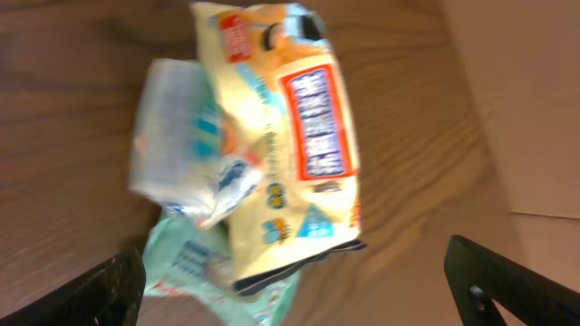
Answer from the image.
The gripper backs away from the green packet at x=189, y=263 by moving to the right.
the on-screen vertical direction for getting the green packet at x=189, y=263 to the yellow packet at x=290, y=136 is up
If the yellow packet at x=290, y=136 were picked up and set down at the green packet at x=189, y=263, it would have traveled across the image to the left.
